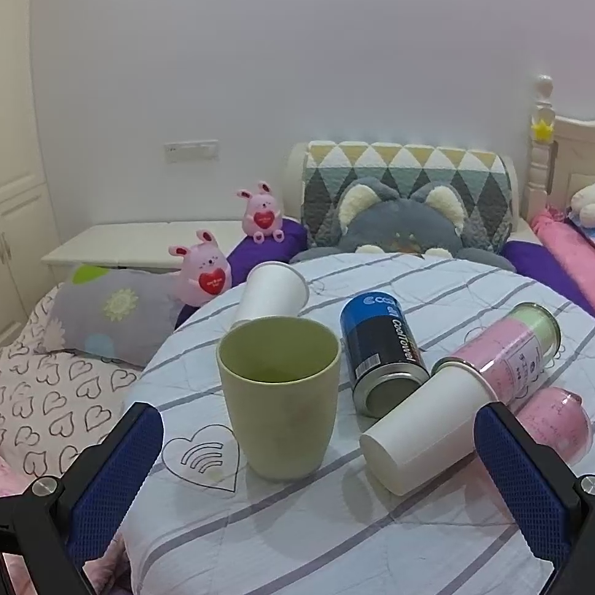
From the image, the width of the green cup at pixel <278, 365> is estimated at 2.7 in.
The actual distance between the white paper cup at pixel <428, 431> and the blue-black can at pixel <387, 370> is close to 2.6 in.
Looking at the green cup at pixel <278, 365> and the white paper cup at pixel <428, 431>, what sits nearer the lens is the white paper cup.
From where the picture was taken, the blue-black can is about 11.2 in away.
